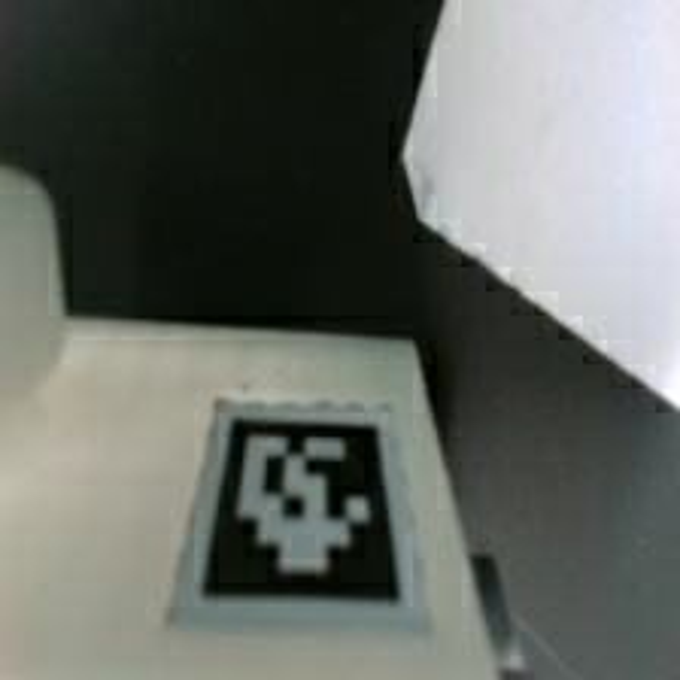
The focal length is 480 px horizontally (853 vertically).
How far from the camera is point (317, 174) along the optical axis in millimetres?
72

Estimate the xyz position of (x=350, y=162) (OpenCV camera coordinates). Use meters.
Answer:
(0.001, -0.014, 0.071)

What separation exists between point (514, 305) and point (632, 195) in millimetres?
19

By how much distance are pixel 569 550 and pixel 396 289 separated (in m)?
0.043

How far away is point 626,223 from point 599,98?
0.012 meters

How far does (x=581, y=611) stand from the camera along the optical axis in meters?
0.090

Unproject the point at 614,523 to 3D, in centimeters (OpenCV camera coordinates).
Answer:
(4.9, 1.9, 8.7)

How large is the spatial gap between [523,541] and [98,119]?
7.9cm

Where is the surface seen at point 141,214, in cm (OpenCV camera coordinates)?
(-3.1, -1.0, 7.2)

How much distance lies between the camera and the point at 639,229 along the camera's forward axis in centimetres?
7.2

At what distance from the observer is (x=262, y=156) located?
7.1 centimetres

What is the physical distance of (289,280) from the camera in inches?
2.96

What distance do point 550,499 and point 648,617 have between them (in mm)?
27

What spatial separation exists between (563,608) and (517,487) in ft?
0.060

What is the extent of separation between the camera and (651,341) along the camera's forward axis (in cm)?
7.7

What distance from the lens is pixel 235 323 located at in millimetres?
77

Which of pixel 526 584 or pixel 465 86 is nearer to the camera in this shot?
pixel 465 86

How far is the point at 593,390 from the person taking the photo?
8.1 centimetres

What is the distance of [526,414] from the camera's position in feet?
0.267
